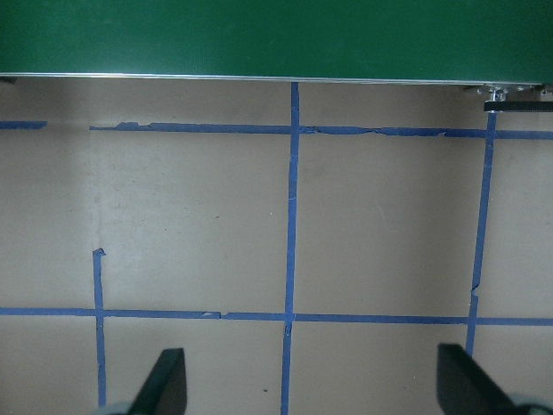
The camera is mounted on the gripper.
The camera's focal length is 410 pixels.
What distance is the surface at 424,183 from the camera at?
51.1 cm
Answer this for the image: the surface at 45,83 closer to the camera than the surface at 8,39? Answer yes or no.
No
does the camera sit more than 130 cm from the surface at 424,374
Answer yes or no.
No
